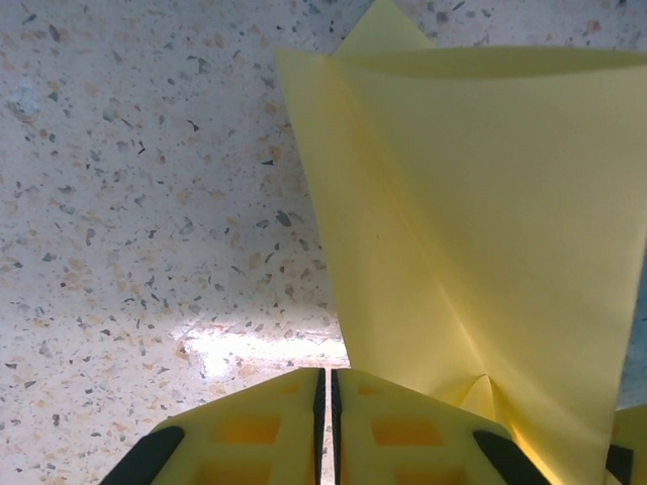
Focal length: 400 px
Would you say the paper plane at <475, 232> is left or right of the gripper? right
if the hand moves 2.8 inches straight ahead, does it still fall short of the paper plane at <475, 232> no
